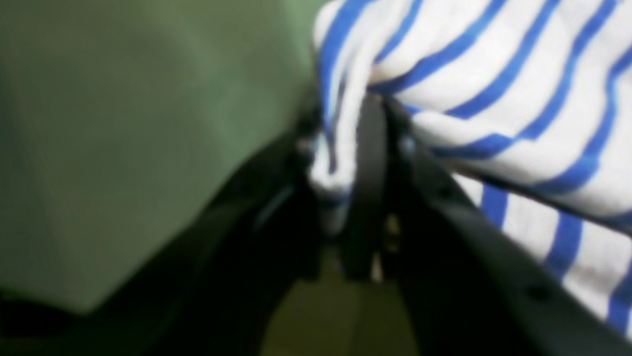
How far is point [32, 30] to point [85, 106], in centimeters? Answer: 4.1 centimeters
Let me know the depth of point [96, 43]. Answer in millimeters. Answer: 199 millimeters
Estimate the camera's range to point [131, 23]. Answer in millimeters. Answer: 199 millimeters
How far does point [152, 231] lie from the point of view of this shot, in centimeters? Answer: 19.6 centimeters
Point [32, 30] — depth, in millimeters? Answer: 198 millimeters
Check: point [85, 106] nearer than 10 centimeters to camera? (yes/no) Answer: no
